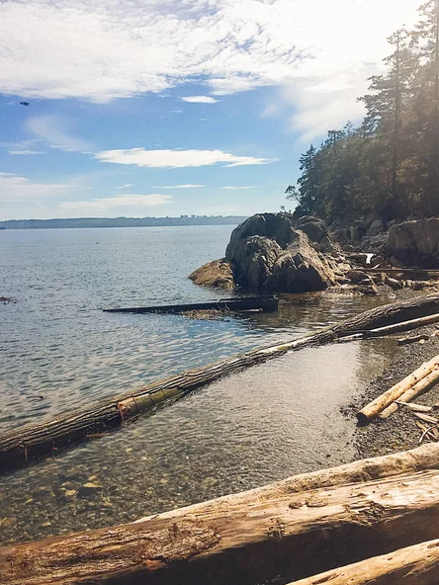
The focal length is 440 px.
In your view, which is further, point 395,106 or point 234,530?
point 395,106

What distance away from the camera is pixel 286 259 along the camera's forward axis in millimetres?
36557

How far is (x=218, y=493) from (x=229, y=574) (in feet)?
11.1

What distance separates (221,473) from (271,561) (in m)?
4.06

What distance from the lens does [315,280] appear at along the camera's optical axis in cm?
3511

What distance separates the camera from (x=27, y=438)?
10.0 m

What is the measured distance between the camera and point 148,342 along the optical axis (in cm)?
2085

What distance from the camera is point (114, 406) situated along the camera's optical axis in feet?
38.4

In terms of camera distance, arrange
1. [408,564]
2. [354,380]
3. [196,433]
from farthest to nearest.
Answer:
[354,380], [196,433], [408,564]

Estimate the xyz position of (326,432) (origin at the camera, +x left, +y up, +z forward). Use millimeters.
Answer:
(-2572, -3355, 10541)

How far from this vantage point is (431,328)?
1924 centimetres

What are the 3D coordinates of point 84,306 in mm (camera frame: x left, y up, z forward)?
(10279, -1095, 33552)

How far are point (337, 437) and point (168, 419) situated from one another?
4.38 meters

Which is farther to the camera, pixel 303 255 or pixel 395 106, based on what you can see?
pixel 395 106

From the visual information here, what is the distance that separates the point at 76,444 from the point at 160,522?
19.8ft

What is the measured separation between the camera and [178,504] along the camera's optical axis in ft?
26.3

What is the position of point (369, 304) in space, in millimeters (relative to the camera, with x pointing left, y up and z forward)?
(-9691, -802, 28461)

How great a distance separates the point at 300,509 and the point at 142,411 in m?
7.59

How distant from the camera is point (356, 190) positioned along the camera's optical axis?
66.5 metres

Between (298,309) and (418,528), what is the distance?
23.5 meters

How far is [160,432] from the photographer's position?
36.2 feet

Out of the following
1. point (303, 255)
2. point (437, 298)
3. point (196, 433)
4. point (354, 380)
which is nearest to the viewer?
point (196, 433)

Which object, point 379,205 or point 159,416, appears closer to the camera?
point 159,416
